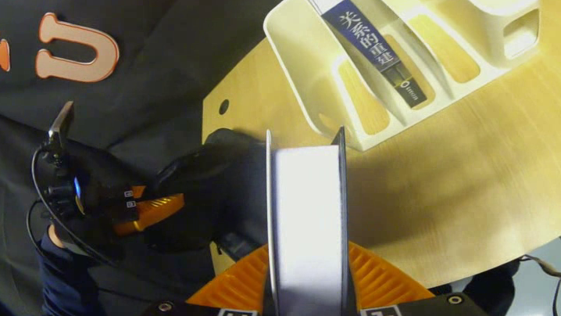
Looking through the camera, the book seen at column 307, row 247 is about 0.109 m away.
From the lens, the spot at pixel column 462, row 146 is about 0.290 m away.
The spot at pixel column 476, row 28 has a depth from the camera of 0.214 m.
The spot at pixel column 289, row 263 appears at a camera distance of 0.108 m.
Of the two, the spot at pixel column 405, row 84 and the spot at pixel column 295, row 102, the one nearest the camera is the spot at pixel column 405, row 84.
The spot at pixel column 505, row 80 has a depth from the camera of 0.231 m.
